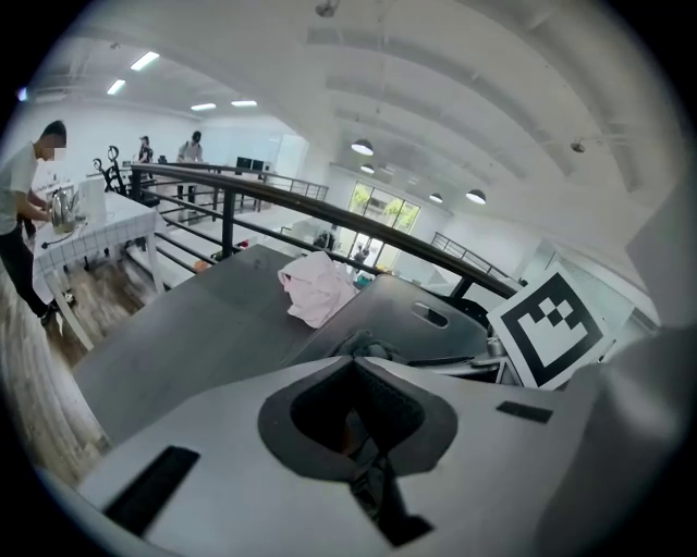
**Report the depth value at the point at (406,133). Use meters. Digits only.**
3.75

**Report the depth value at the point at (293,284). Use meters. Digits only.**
0.52

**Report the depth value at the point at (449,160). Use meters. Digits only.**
4.07

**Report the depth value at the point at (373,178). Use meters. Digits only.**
5.90

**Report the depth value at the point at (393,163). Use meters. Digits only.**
5.37

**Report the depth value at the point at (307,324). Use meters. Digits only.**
0.44

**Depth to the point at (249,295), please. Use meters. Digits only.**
0.45

